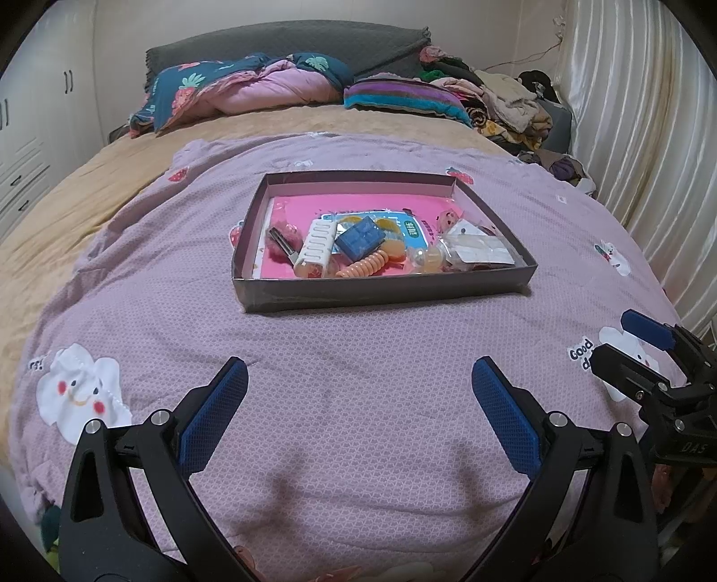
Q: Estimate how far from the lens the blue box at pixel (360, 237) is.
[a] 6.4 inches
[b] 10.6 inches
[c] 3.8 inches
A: b
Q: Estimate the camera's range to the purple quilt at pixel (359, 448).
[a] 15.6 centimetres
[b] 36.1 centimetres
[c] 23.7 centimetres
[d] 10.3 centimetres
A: a
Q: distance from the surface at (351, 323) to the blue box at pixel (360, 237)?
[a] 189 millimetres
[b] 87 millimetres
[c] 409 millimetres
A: b
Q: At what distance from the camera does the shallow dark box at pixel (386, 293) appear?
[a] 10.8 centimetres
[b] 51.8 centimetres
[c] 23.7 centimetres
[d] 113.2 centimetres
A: c
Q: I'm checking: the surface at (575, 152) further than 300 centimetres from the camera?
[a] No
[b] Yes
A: a
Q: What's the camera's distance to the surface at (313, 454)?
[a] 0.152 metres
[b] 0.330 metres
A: a
